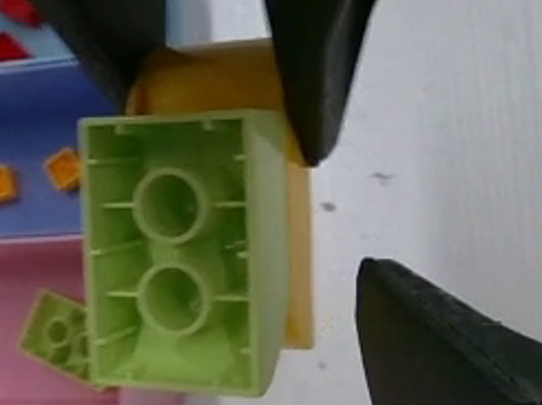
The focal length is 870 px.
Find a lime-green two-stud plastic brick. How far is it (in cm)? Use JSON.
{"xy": [182, 193], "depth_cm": 15.4}
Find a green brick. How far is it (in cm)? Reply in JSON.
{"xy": [54, 333], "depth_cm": 40.1}
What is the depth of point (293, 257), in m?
0.169
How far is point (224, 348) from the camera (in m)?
0.149
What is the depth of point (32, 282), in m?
0.429
